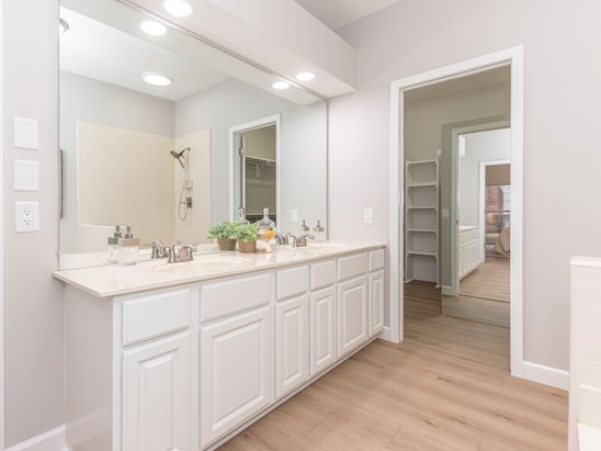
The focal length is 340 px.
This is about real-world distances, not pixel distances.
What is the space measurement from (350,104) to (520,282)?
192 cm

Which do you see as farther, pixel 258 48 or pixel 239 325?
pixel 258 48

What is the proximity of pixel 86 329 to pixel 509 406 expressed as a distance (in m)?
2.22

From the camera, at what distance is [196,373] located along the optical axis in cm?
137

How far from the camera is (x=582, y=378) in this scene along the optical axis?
3.27ft

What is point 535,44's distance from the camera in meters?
2.22

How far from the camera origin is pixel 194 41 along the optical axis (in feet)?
6.63

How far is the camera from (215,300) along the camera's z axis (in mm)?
1449

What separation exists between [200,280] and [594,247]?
2215 mm

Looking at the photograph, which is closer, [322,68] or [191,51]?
[191,51]

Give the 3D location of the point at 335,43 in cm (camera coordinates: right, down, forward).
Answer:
(27, -144, 272)

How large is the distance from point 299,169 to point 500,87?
10.7ft

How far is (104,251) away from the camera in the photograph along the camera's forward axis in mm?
1663

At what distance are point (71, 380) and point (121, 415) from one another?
0.48m

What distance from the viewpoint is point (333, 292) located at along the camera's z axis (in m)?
2.26

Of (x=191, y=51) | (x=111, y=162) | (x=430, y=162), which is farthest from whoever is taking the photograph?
(x=430, y=162)

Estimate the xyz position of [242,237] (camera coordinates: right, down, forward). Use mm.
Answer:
(-389, 81, 2240)

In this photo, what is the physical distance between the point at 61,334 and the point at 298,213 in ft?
6.52

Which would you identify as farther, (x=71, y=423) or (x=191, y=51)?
(x=191, y=51)

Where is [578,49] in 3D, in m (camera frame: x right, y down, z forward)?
(1.62, -1.02, 2.09)

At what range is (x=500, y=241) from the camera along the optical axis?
5.95 m

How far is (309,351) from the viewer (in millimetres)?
2023

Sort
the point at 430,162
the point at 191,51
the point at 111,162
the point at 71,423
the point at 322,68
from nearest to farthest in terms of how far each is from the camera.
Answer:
the point at 71,423 < the point at 111,162 < the point at 191,51 < the point at 322,68 < the point at 430,162
